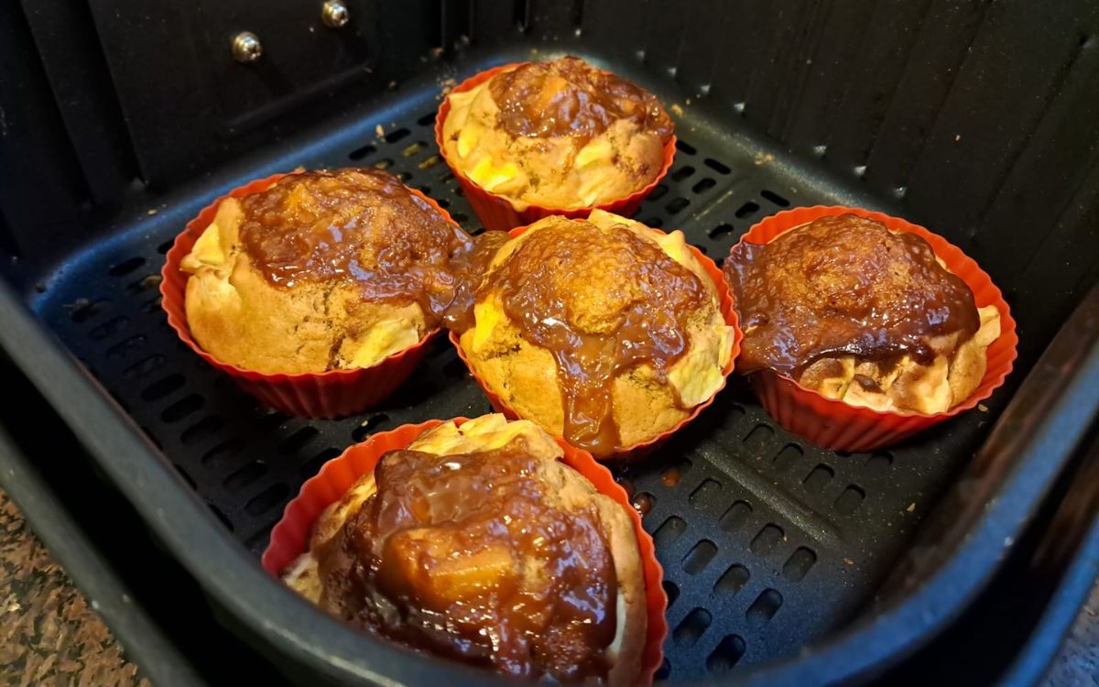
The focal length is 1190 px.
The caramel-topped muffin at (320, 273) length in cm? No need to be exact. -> ~7 centimeters
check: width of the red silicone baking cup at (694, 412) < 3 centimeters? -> Nope
